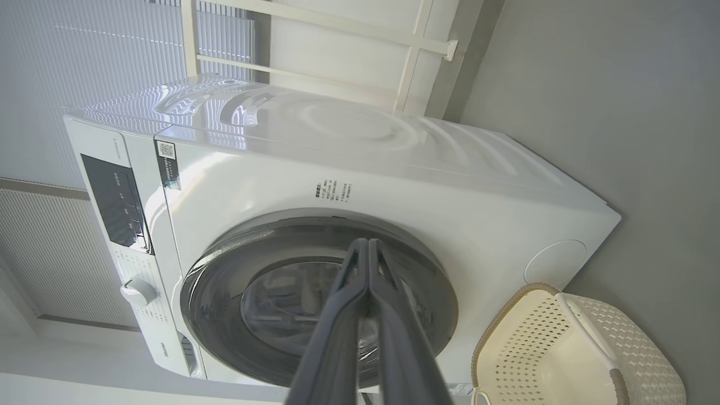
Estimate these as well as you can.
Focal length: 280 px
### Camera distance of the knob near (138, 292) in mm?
451 millimetres

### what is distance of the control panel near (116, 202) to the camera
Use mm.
373 millimetres

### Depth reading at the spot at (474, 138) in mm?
612 millimetres

